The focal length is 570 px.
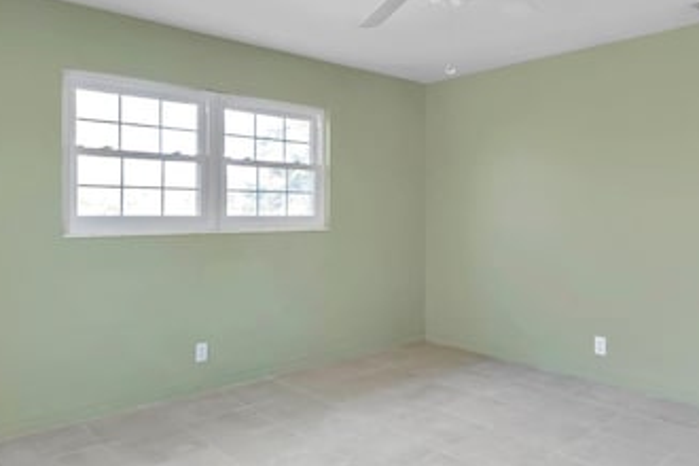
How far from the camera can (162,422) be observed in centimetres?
358

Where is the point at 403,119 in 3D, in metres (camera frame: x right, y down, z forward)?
(0.52, -1.07, 5.28)

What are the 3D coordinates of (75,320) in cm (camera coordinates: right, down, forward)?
(-161, 51, 355)

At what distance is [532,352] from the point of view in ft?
15.1

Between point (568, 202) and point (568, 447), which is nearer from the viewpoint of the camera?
point (568, 447)

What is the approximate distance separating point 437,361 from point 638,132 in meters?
2.40

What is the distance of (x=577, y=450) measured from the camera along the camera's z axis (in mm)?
3029

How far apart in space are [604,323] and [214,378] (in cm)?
284

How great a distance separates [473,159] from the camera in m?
5.02

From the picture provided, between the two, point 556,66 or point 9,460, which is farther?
point 556,66

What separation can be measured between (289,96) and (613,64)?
2.44 meters

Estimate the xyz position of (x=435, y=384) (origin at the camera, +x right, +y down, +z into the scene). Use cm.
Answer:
(65, 110, 422)

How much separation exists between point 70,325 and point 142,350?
0.47 metres

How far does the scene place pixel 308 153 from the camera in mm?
4738

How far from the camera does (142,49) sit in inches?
147

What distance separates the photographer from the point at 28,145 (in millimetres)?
3353

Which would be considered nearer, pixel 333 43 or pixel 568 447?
pixel 568 447

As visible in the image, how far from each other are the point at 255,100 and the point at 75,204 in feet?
4.80

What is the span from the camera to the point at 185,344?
13.1 feet

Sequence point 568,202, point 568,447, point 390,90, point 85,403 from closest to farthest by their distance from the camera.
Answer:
point 568,447, point 85,403, point 568,202, point 390,90

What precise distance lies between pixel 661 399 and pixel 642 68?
7.45 feet

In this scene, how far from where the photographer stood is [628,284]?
13.1ft

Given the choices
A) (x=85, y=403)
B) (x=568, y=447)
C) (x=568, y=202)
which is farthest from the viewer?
(x=568, y=202)
